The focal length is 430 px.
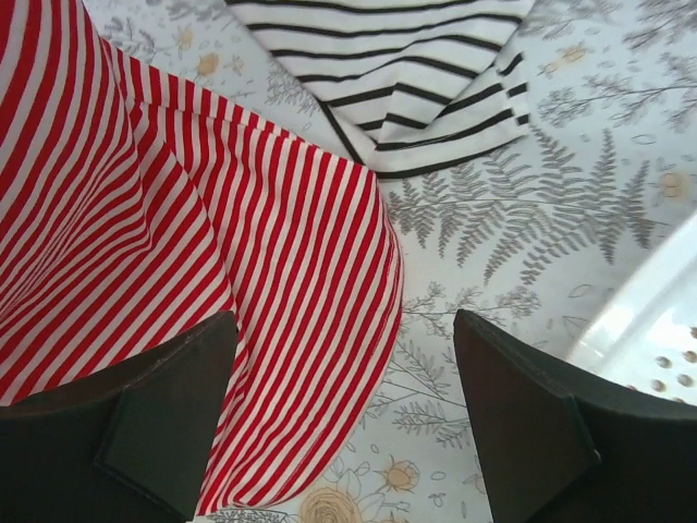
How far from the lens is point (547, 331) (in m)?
0.24

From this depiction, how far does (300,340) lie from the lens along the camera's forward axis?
10.60 inches

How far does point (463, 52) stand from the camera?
25.3 cm

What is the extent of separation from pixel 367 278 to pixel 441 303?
4.7 cm

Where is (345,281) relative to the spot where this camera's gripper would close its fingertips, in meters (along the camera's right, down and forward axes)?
(-0.001, -0.010, 0.118)

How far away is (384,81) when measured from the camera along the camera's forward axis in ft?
0.89

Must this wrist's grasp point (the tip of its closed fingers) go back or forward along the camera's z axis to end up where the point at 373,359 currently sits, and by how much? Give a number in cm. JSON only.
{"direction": "forward", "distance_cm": 11.4}

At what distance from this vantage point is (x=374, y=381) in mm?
264

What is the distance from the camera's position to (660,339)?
0.22m

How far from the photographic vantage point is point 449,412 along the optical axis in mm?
249

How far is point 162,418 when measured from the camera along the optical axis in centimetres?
9.0

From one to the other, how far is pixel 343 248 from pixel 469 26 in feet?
0.50

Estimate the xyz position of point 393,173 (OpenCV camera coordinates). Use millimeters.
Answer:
(29, -60, 278)

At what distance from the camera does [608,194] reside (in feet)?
0.78

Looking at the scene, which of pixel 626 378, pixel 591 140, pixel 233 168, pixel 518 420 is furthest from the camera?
pixel 233 168

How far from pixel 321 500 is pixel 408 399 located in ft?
0.28

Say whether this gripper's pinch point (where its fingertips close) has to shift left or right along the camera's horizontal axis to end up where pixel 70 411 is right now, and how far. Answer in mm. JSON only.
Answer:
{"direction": "left", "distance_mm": 40}

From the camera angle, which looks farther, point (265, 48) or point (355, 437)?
point (265, 48)

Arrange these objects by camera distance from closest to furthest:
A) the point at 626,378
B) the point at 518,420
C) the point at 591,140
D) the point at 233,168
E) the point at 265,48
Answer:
1. the point at 518,420
2. the point at 626,378
3. the point at 591,140
4. the point at 233,168
5. the point at 265,48

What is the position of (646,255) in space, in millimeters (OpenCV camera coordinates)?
(160, -6, 228)

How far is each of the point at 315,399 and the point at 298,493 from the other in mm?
63

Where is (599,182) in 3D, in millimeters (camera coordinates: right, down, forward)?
(142, -48, 241)

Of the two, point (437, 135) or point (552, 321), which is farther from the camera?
point (437, 135)

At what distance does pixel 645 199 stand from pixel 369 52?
19.0 cm

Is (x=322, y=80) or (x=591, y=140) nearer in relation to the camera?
(x=591, y=140)

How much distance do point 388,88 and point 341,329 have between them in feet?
0.51

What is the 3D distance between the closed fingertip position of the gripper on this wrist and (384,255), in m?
0.12
